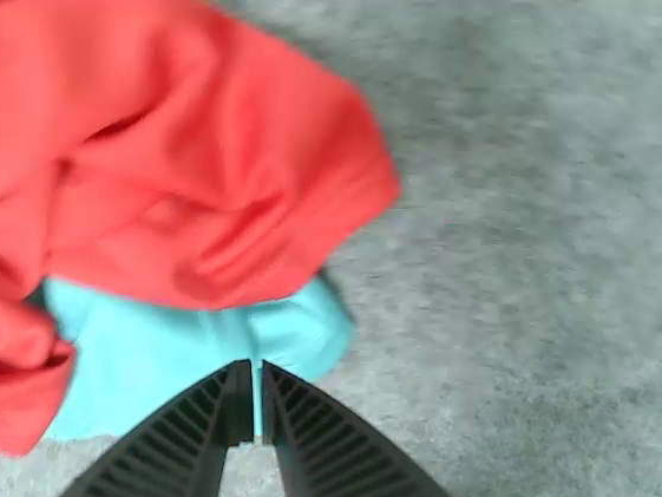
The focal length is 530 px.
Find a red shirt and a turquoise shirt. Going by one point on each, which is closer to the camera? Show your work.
Red shirt: at (144, 177), depth ≈ 17.3 cm
Turquoise shirt: at (168, 355), depth ≈ 21.5 cm
Comparison: 17.3 < 21.5
Closer: red shirt
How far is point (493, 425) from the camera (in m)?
0.246
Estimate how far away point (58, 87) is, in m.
0.160
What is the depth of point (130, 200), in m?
0.177
